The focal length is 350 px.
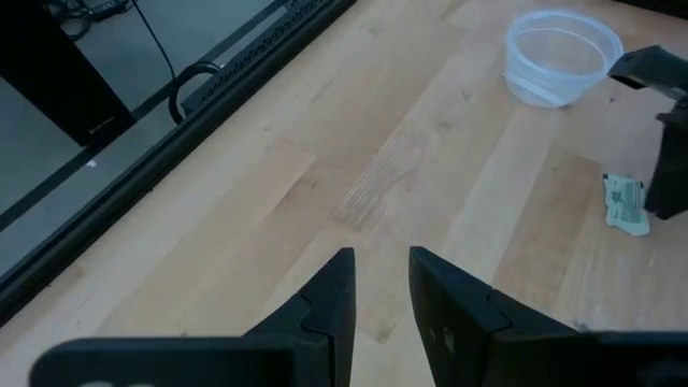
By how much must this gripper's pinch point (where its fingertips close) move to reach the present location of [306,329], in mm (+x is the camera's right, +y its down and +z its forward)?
(-17, 3, -50)

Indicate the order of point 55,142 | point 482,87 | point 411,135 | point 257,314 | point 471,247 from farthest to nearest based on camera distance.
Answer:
1. point 55,142
2. point 482,87
3. point 411,135
4. point 471,247
5. point 257,314

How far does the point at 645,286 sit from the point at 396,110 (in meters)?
0.264

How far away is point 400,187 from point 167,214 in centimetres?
21.4

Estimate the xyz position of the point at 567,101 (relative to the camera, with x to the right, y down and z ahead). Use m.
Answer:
(0.229, -0.100, 0.359)

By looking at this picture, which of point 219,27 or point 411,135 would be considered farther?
point 219,27

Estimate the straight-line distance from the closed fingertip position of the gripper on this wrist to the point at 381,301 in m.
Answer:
0.172

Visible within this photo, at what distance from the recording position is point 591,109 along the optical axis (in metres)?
0.363

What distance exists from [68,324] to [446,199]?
325 mm

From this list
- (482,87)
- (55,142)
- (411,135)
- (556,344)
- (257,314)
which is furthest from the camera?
(55,142)

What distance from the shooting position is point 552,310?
26.2 centimetres

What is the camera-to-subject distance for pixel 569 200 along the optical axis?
1.012 feet

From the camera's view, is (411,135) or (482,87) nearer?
(411,135)

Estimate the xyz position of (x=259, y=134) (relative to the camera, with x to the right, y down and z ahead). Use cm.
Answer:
(-9.0, -6.5, 35.9)

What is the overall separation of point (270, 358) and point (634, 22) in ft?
1.947

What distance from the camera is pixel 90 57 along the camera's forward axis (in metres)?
1.808

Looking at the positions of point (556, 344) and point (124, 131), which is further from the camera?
point (124, 131)

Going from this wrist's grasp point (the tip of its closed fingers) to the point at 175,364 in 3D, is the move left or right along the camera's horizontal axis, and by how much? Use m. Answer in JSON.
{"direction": "left", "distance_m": 0.028}

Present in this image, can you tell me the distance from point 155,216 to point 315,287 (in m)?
0.290

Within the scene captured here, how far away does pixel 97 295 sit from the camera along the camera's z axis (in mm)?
279

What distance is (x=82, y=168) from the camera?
1.419 m

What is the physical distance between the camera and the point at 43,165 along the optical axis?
143.5cm

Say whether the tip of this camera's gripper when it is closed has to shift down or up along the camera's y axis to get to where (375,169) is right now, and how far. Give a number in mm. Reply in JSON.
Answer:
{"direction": "up", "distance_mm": 46}

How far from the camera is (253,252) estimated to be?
0.294 m

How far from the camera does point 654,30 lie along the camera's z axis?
424 mm

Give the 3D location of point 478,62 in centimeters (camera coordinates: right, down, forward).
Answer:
(15.4, -15.8, 40.5)

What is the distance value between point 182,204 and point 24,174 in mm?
1607
